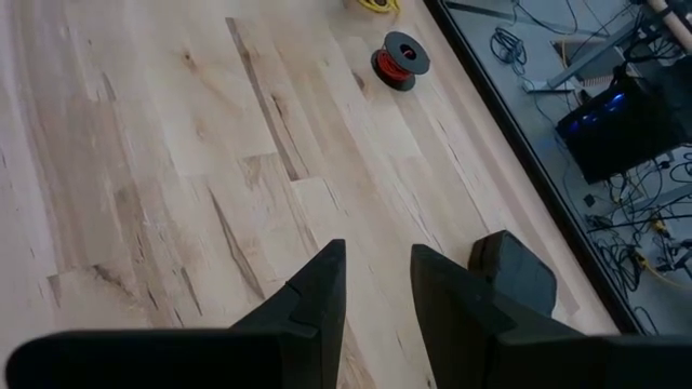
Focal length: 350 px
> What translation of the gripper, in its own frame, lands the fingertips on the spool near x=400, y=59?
Right: 2.0 inches; up: 2.5 inches; forward: 14.0 inches
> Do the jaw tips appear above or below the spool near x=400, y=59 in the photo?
Below
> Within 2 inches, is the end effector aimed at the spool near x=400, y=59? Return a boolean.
False
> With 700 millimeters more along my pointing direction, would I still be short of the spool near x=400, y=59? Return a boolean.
False
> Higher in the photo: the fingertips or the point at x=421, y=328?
The fingertips
